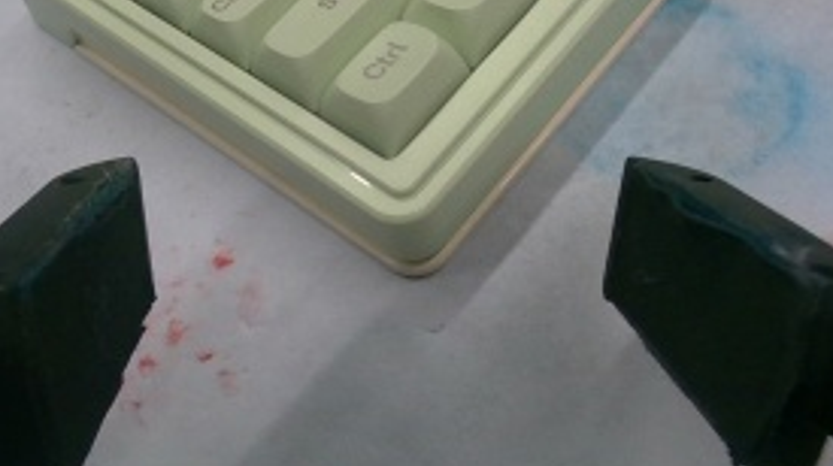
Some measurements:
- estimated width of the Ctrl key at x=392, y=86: 2.2 cm
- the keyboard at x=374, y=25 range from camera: 12.2 cm
